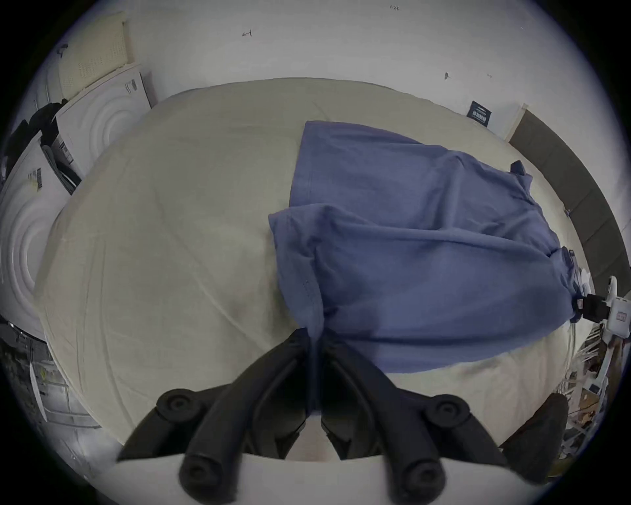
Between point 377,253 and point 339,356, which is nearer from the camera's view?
point 339,356

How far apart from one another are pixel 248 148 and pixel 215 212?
4.53 inches

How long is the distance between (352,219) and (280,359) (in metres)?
0.141

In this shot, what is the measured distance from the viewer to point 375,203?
0.193m

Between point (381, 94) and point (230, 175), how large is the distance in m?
0.637

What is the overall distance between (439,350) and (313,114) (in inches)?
16.14

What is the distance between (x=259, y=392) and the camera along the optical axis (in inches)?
2.05

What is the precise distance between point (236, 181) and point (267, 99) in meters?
0.338

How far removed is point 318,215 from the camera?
0.169 meters

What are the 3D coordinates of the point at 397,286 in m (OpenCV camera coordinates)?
(0.077, 0.032, 0.165)

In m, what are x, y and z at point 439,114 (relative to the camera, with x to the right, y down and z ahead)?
(0.452, -0.508, 0.456)

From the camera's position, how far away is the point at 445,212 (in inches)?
7.51

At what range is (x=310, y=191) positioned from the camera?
0.187 metres

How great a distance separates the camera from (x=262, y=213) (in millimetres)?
164

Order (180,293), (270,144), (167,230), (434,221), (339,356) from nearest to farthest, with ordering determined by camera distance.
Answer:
(339,356), (180,293), (167,230), (434,221), (270,144)

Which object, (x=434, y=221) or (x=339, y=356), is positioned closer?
(x=339, y=356)

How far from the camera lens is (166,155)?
22.2 cm

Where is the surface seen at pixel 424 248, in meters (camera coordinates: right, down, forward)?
(0.114, -0.005, 0.175)

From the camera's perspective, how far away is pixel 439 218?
0.191 meters

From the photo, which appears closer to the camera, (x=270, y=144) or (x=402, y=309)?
(x=402, y=309)

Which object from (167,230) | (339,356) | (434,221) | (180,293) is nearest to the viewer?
(339,356)

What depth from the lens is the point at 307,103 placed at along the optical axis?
328 millimetres

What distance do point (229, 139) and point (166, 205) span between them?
14.0 cm
